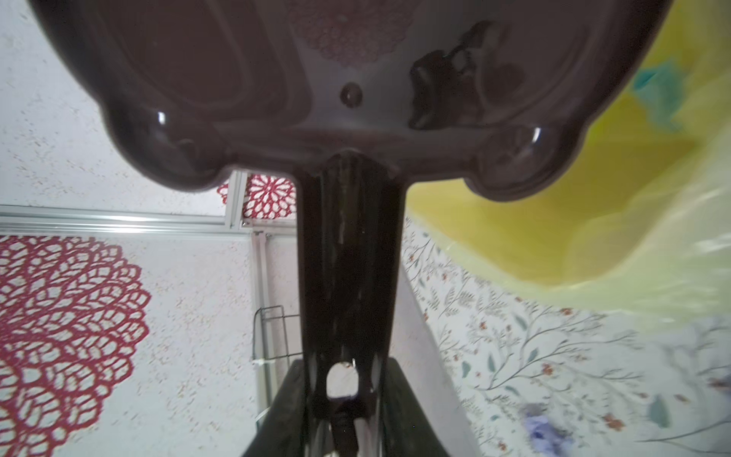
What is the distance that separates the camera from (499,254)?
0.189m

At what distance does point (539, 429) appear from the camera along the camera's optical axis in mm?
373

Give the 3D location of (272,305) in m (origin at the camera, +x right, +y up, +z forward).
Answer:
(-0.151, -0.156, 0.542)

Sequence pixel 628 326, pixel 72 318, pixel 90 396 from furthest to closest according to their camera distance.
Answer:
pixel 72 318 > pixel 90 396 > pixel 628 326

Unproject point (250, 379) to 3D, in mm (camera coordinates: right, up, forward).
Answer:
(-165, -253, 454)

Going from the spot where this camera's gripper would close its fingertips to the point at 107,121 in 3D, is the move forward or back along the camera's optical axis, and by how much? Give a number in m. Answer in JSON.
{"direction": "back", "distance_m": 0.029}

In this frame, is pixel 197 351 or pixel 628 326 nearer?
pixel 628 326

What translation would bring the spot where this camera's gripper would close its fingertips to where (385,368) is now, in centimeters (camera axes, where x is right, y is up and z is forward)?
(1.4, 1.0, -1.4)

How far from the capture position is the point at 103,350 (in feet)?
1.318

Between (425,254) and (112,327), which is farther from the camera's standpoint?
(425,254)

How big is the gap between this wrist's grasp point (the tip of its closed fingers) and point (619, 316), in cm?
41.1

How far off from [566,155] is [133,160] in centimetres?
11.9

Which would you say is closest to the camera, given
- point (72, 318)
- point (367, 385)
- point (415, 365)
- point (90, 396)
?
point (367, 385)

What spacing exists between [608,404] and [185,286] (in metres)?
0.675

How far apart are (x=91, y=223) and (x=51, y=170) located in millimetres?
107

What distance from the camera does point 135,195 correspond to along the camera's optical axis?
488 mm

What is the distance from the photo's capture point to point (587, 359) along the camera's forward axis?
13.47 inches

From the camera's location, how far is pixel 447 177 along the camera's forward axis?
7.6cm

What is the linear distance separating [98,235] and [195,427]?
37.9 centimetres

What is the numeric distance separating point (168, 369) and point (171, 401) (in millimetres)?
44

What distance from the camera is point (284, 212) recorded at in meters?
0.633

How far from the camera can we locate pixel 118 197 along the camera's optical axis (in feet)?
1.577

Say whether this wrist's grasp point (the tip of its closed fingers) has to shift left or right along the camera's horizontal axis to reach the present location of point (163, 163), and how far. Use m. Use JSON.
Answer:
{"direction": "left", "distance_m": 0.048}

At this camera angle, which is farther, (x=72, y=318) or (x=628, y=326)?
(x=72, y=318)

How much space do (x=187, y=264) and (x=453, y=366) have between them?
58.3cm

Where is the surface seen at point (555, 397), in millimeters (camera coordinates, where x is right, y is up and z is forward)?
(309, -232, 373)

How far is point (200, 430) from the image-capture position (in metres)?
0.392
